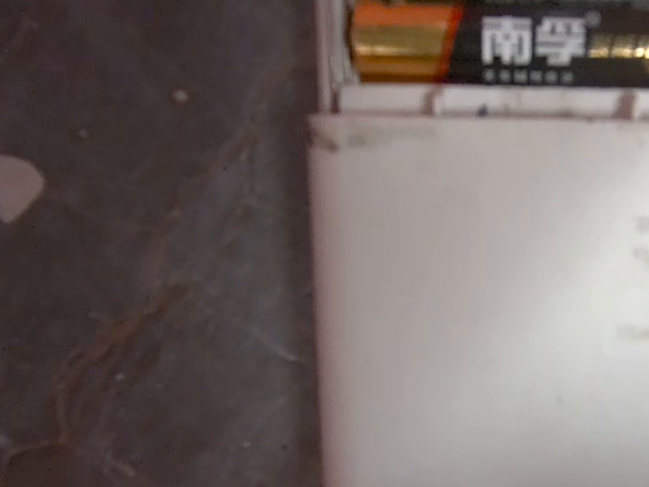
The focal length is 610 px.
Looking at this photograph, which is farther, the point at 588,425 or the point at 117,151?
the point at 117,151

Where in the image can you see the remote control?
(524, 350)

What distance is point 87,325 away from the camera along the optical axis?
10.5 cm

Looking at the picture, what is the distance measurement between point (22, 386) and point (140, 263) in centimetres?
2.6

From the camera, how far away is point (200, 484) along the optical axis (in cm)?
10.3

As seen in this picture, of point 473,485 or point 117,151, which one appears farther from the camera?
point 117,151

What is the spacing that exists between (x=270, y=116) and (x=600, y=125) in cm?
4.7

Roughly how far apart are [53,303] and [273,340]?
3.3 cm

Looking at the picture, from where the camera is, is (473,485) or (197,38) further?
(197,38)

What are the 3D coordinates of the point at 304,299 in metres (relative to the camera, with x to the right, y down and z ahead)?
(-0.002, 0.008, 0.094)

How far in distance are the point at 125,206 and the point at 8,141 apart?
0.70 inches

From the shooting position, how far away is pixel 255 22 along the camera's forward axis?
9.1cm

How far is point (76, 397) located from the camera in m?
0.107

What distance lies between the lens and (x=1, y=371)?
0.110m

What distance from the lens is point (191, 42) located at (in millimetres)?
95

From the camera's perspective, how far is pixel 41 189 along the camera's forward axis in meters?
0.104

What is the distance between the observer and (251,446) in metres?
0.100

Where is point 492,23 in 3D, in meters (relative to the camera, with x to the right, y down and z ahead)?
(0.019, -0.023, 0.068)
